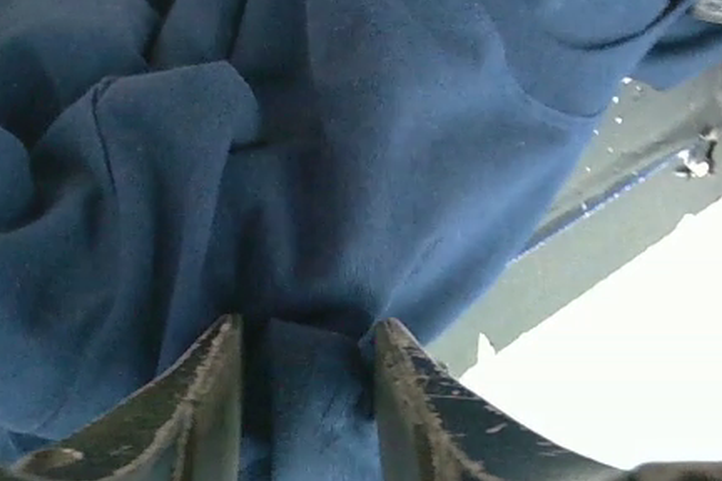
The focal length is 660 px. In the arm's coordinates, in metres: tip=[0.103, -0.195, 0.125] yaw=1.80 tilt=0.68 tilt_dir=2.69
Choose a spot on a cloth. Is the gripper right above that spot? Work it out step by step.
Cloth: at (315, 137)
Spot straight below the gripper: (310, 335)
Offset right in the picture ≈ 0.015 m
Offset up in the picture ≈ 0.040 m
Picture right, in the arm's axes = (cos(yaw), sin(yaw)) = (cos(1.80), sin(1.80)) = (-0.227, 0.974)
Picture up, in the arm's axes = (-sin(yaw), cos(yaw)) = (-0.974, -0.227)
Move = offset right × picture right + offset up × picture up = 0.015 × (-0.227, 0.974) + 0.040 × (-0.974, -0.227) = (-0.042, 0.006) m
Goal = tip + move = (0.103, -0.195) + (-0.042, 0.006) = (0.061, -0.189) m
Distance to move = √((-0.042)² + 0.006²) = 0.042 m
Lined up (within 0.02 m)? 0.042 ≥ 0.02, so no
